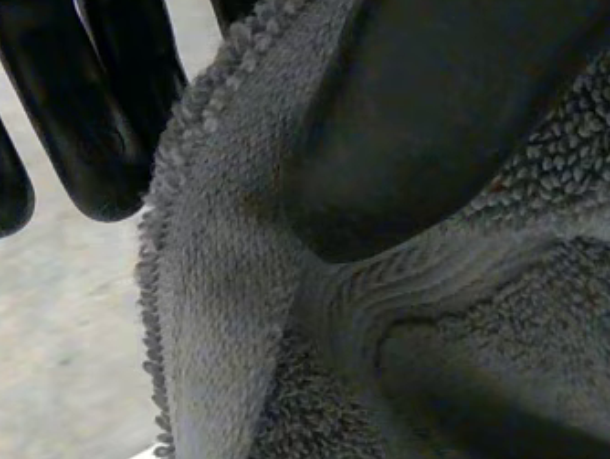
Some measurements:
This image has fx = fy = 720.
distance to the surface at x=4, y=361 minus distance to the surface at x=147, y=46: 42.3 centimeters.
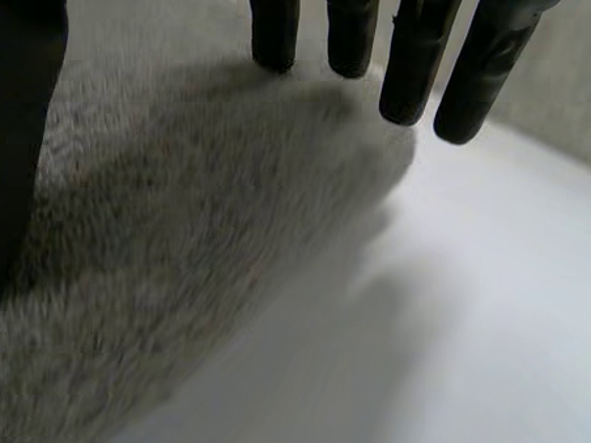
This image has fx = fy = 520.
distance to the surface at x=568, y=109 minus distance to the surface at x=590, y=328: 24.8 centimeters.
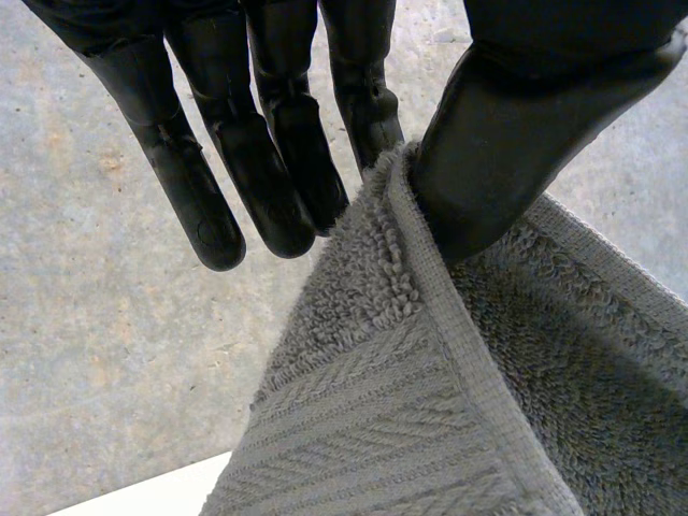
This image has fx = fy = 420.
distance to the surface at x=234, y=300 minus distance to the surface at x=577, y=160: -24.3 centimeters.
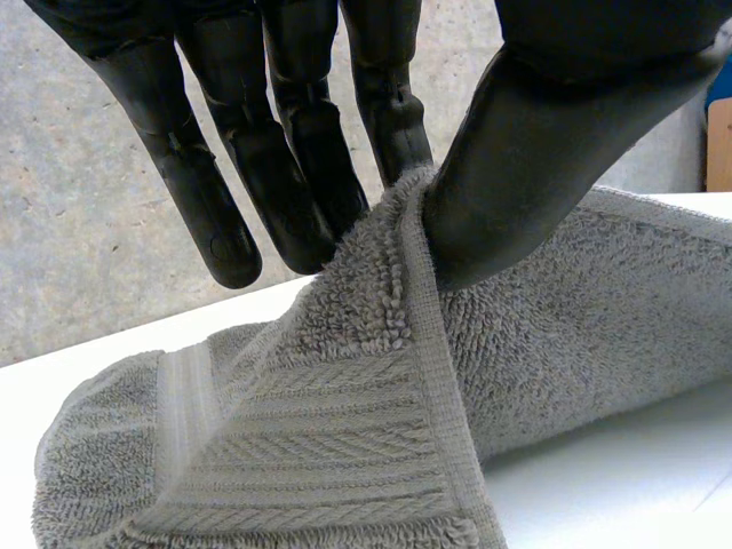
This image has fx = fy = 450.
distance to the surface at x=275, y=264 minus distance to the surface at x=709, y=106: -49.2 centimeters.
